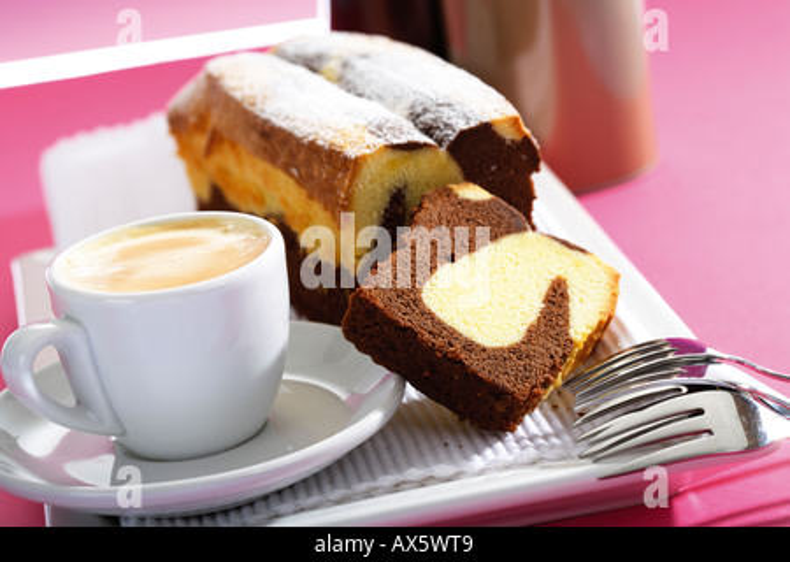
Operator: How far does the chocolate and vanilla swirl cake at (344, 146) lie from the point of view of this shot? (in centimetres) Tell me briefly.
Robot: The chocolate and vanilla swirl cake at (344, 146) sits about 54.9 centimeters away.
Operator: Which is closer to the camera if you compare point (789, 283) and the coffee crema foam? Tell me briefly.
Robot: The closer one is the coffee crema foam.
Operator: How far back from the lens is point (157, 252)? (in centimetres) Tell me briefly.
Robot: 48.6 centimeters, roughly.
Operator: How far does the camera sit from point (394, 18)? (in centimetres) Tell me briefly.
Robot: 69.8 centimeters, roughly.
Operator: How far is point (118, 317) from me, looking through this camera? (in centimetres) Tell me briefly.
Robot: 45.1 centimeters or so.
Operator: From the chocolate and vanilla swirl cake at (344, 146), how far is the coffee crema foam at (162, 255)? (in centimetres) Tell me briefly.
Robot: Around 9.3 centimeters, point to point.
